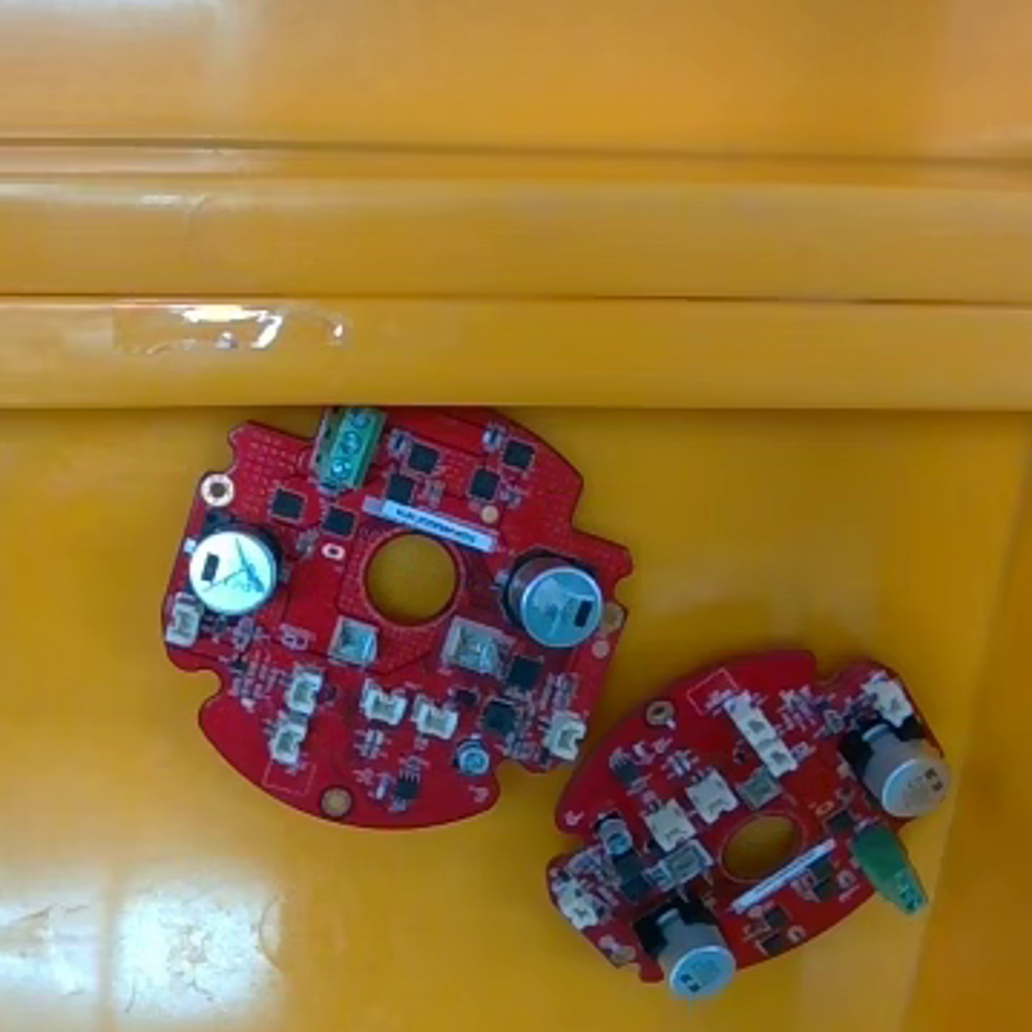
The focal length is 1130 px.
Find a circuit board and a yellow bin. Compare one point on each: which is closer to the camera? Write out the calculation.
Circuit board: pixel (671, 797), depth ≈ 25.0 cm
Yellow bin: pixel (61, 133), depth ≈ 20.1 cm
Compare the depths: 20.1 < 25.0
Answer: yellow bin
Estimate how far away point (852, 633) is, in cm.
25.1
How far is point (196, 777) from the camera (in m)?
0.25
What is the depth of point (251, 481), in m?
0.22
